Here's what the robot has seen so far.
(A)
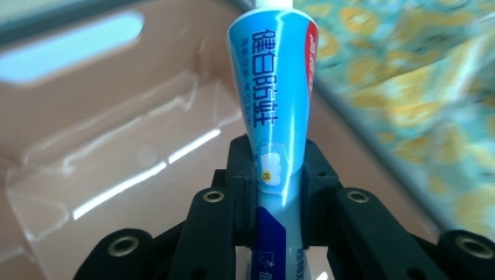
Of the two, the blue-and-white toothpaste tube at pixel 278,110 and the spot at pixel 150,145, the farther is the spot at pixel 150,145.
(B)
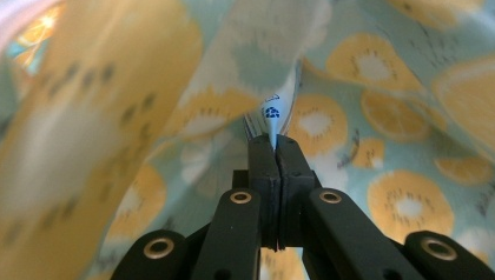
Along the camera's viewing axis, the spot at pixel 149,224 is 0.13 metres out.
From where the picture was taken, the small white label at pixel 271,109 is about 0.12 metres away.
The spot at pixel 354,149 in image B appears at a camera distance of 0.16 metres.
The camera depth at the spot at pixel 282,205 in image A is 0.08 metres.
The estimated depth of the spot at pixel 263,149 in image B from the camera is 0.10 metres.
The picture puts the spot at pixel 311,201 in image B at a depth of 0.07 metres.
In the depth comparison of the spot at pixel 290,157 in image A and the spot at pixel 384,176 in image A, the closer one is the spot at pixel 290,157 in image A.
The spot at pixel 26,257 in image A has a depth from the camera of 0.16 metres.
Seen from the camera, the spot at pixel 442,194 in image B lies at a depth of 0.15 metres.
